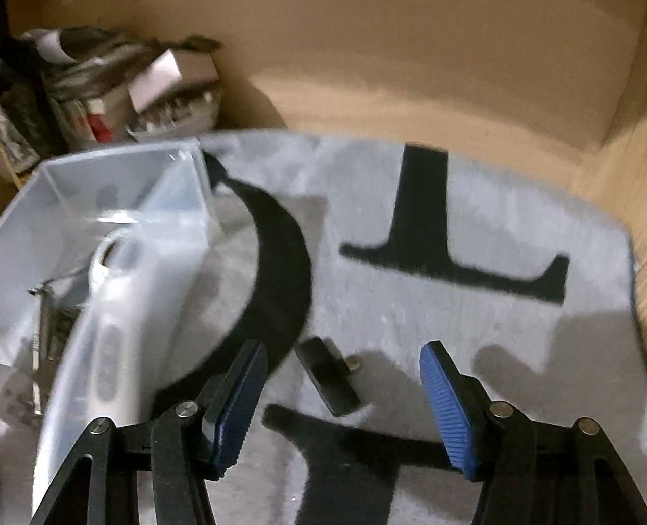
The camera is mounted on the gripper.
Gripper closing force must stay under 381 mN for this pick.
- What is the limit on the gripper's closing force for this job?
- The closing force must stay under 381 mN.
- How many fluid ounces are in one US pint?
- 16 fluid ounces
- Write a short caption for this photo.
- A gripper with blue pads reaches toward a small dark object on grey cloth with large black lettering.
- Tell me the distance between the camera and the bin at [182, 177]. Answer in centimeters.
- 17 centimetres.
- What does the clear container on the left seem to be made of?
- Translucent plastic
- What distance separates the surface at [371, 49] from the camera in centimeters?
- 24 centimetres.
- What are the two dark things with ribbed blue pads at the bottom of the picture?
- They are the fingers of a gripper.
